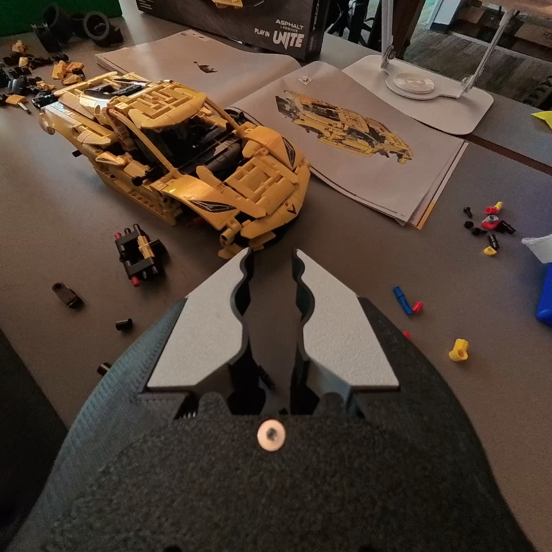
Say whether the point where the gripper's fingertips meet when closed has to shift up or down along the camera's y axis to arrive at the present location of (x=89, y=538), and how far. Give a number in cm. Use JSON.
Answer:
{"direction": "down", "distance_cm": 5.8}

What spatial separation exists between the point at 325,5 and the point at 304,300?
0.52 meters

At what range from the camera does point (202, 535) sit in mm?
38

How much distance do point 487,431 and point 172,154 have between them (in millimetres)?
330

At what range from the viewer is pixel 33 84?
1.053 ft

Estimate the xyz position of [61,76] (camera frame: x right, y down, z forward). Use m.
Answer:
(-0.307, -0.286, 0.332)

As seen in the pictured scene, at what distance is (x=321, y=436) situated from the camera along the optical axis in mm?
49

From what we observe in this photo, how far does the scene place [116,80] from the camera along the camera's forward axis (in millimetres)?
229

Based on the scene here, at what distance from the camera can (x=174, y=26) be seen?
451 millimetres

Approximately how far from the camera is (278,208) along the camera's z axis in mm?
191

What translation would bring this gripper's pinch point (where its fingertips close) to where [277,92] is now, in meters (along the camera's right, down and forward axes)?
(0.003, -0.223, 0.147)

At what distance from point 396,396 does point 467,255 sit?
0.723 ft

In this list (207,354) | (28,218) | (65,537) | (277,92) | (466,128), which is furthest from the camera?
(466,128)

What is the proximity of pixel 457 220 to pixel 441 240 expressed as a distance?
0.04 m

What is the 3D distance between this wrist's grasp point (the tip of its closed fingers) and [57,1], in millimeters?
640

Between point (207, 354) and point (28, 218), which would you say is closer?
point (207, 354)

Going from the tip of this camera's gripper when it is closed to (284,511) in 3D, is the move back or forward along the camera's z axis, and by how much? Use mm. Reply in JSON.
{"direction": "back", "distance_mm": 112}

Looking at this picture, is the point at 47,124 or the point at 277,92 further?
the point at 277,92

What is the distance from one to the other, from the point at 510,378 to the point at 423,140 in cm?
28.9

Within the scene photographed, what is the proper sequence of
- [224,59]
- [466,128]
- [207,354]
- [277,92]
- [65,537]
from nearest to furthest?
[65,537], [207,354], [277,92], [466,128], [224,59]

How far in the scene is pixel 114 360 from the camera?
6.15 inches

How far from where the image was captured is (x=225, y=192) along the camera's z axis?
0.18 m

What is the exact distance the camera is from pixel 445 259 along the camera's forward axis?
213mm

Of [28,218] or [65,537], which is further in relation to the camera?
[28,218]

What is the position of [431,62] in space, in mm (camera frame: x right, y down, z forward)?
(1424, -1950, 2119)

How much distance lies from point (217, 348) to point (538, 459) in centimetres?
21.1

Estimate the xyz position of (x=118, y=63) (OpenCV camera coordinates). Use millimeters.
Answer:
(-239, -322, 350)
